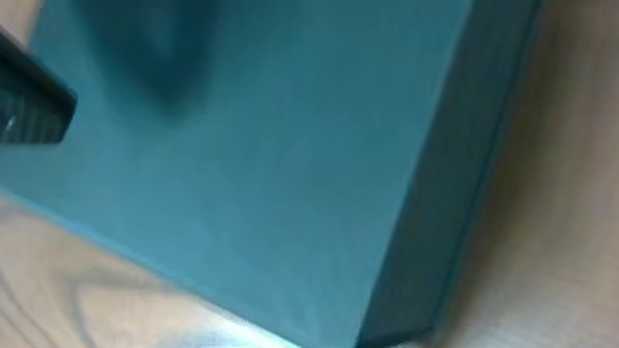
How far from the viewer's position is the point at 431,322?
22.1 centimetres

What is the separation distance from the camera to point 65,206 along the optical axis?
0.216 m

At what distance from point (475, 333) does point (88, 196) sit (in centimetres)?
16.7

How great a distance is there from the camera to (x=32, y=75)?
0.516ft

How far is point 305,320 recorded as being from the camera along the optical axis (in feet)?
0.512

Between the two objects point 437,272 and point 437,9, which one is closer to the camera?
point 437,9

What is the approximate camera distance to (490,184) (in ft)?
0.746

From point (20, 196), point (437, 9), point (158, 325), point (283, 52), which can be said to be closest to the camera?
point (437, 9)

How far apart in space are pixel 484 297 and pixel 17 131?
0.183 meters

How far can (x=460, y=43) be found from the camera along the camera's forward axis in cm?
15.3

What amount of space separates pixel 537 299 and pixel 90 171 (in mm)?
185

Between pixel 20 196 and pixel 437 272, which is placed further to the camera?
pixel 20 196

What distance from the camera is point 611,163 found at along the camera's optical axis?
20.8 cm

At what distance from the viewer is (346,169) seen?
16.0cm

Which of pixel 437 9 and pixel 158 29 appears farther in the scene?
pixel 158 29

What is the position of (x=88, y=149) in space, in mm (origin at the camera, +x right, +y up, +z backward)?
(-90, 10, -216)

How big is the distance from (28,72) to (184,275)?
0.260 ft

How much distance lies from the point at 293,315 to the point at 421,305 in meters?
0.063

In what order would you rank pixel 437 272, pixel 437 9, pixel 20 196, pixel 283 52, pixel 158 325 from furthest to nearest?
pixel 158 325 > pixel 20 196 > pixel 437 272 > pixel 283 52 > pixel 437 9

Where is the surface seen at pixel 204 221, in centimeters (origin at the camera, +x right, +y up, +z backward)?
(-3.6, -1.6, -18.1)

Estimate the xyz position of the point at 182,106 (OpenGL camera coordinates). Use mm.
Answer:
(-46, 24, -196)

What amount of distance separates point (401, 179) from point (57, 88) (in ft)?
0.351

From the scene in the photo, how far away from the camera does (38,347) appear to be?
0.348 meters
